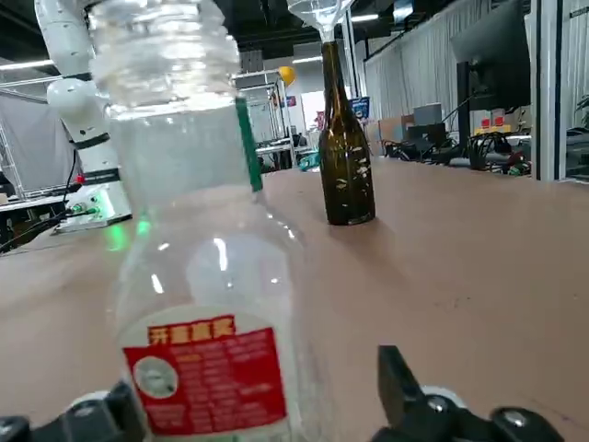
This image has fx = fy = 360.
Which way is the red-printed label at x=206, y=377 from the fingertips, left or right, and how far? Left 1.2cm.
